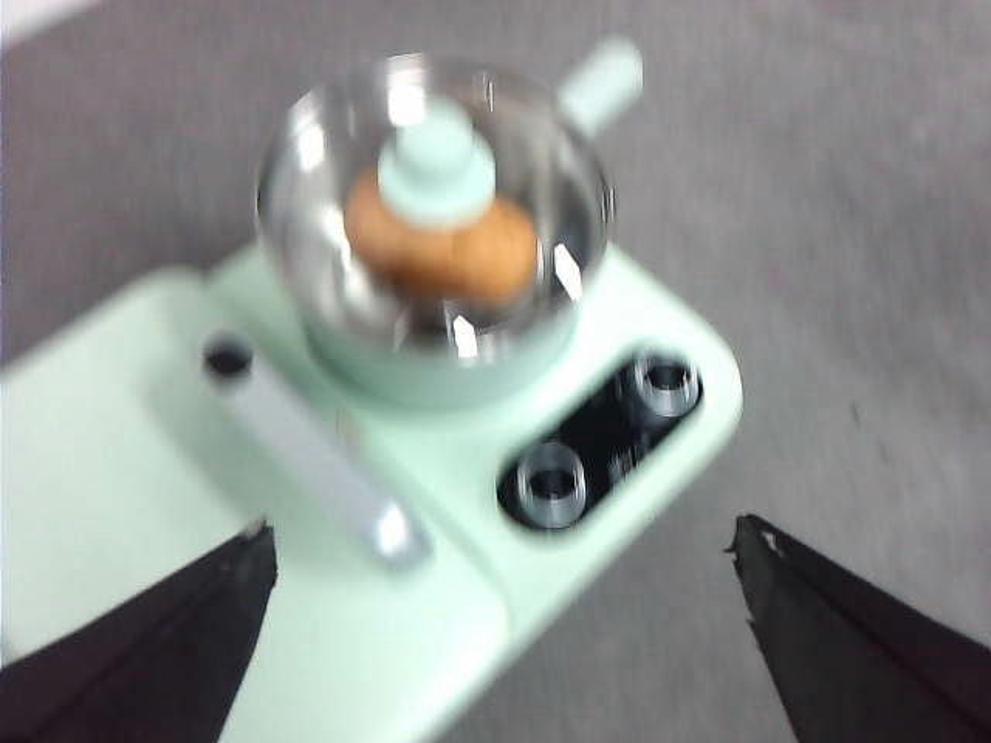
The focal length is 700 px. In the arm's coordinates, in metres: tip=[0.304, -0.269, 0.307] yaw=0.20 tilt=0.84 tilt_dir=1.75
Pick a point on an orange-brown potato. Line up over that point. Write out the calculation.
Orange-brown potato: at (442, 248)
Going straight down, the gripper lands at: (503, 657)
Error right in the image ≈ -0.027 m
Error up in the image ≈ 0.163 m
Image right, in the arm's axes = (cos(yaw), sin(yaw)) = (cos(0.20), sin(0.20)) = (0.980, 0.199)
Image up, in the arm's axes = (-sin(yaw), cos(yaw)) = (-0.199, 0.980)
Move = error right · image right + error up · image up = -0.027 · (0.980, 0.199) + 0.163 · (-0.199, 0.980) = (-0.059, 0.154) m
Goal = tip + move = (0.304, -0.269) + (-0.059, 0.154) = (0.245, -0.115) m
Length of the move = √((-0.059)² + 0.154²) = 0.165 m
Lined up already (within 0.02 m)? 0.165 ≥ 0.02, so no
